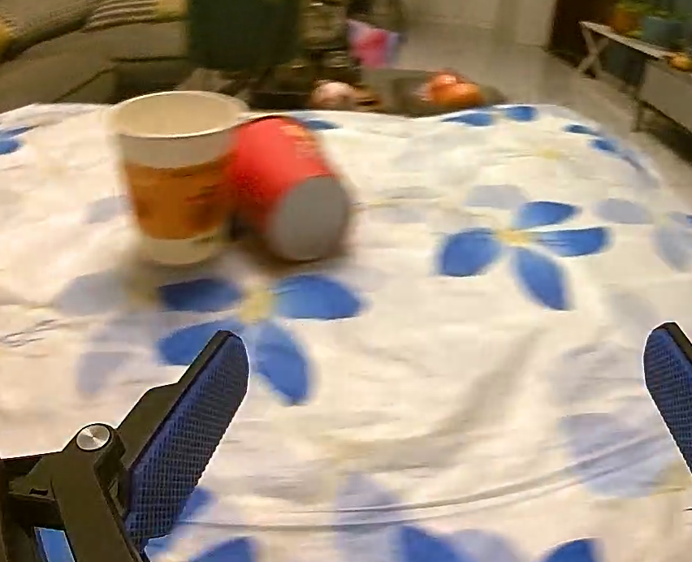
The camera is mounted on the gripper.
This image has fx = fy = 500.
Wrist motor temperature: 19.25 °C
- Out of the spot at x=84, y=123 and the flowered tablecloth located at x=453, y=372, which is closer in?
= flowered tablecloth located at x=453, y=372
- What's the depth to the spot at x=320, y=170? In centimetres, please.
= 24.6
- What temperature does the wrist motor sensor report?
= 19.25 °C
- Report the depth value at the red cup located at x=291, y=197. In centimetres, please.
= 24.0
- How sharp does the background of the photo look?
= Blurry
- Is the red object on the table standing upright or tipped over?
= Tipped over
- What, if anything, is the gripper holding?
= The gripper isn't holding anything; its jaws are open and empty.
